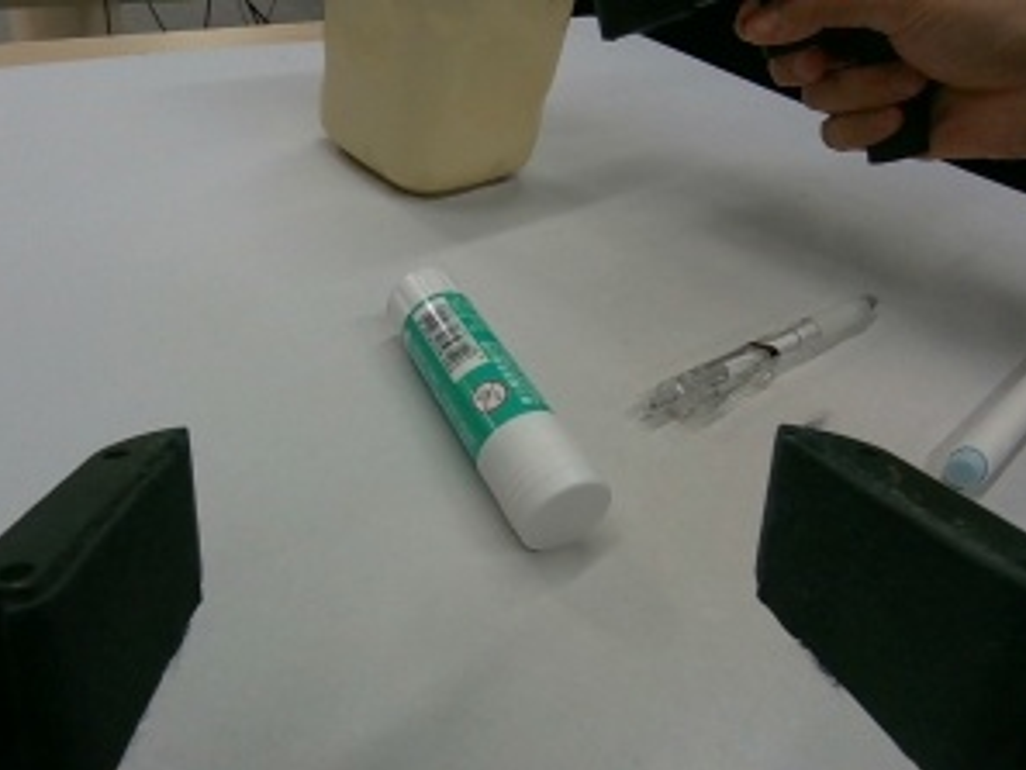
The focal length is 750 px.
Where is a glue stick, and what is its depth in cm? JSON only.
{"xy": [551, 492], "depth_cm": 18.2}
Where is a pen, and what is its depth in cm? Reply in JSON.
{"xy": [699, 391], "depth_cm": 24.8}
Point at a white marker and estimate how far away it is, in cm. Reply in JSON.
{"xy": [1000, 429], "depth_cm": 25.6}
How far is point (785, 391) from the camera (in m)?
0.266
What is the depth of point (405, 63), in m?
0.285
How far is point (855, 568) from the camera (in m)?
0.081
